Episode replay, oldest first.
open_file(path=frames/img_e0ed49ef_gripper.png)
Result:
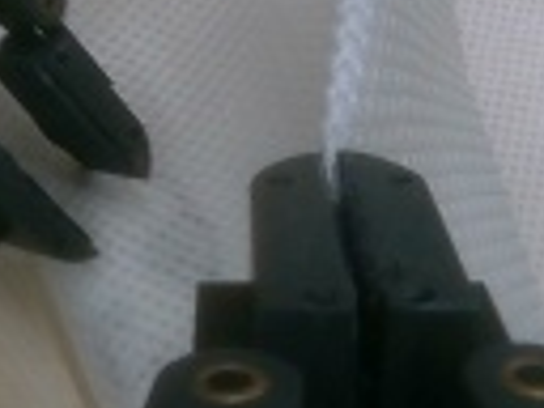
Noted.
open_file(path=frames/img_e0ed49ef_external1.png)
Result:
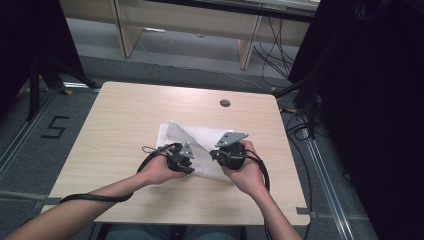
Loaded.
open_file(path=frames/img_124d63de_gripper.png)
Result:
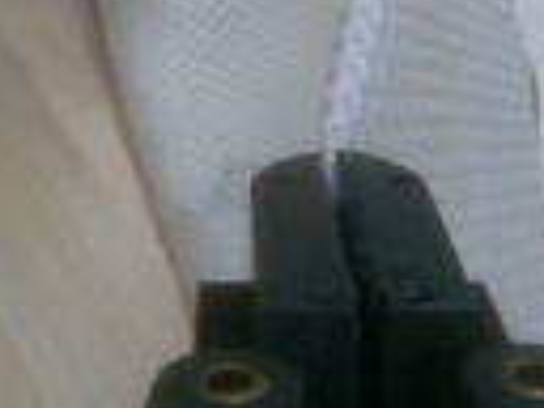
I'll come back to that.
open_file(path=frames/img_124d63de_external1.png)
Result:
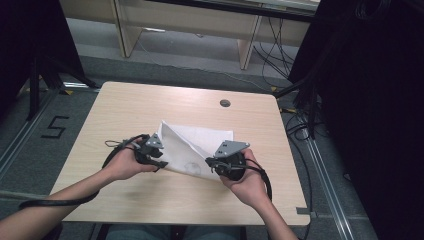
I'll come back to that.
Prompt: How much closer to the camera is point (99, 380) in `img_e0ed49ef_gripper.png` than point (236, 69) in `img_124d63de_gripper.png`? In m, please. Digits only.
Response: 0.061

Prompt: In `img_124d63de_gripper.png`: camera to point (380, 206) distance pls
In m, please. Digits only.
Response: 0.098

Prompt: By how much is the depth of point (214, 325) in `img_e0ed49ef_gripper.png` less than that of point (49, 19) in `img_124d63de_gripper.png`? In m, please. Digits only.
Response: 0.196

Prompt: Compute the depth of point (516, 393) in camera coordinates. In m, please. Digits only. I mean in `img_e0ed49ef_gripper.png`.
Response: 0.070

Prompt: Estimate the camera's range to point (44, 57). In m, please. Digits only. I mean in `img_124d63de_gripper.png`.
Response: 0.275

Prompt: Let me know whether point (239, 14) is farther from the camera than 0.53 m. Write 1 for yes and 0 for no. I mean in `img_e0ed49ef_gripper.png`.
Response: 0

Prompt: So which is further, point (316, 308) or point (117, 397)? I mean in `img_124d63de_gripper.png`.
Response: point (117, 397)

